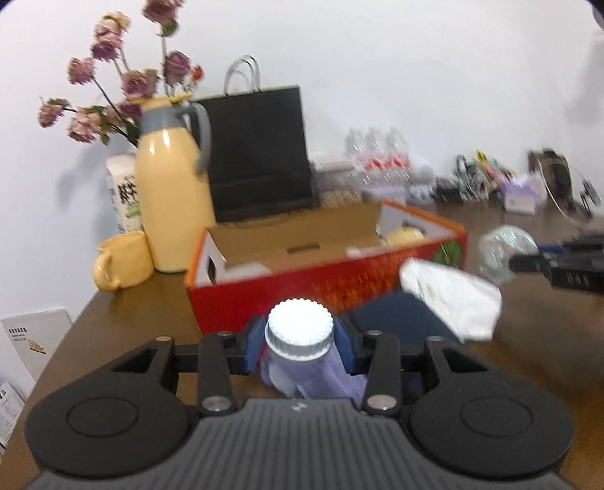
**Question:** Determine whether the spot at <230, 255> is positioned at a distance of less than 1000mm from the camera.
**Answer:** Yes

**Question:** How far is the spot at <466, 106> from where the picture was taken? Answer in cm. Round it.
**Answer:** 78cm

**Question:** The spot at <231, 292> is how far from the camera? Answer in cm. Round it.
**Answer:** 25cm

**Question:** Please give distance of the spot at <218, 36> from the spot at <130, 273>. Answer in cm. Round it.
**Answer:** 62cm

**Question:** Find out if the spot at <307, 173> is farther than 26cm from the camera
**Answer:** Yes

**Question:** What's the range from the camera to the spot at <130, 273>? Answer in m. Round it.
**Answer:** 0.43m

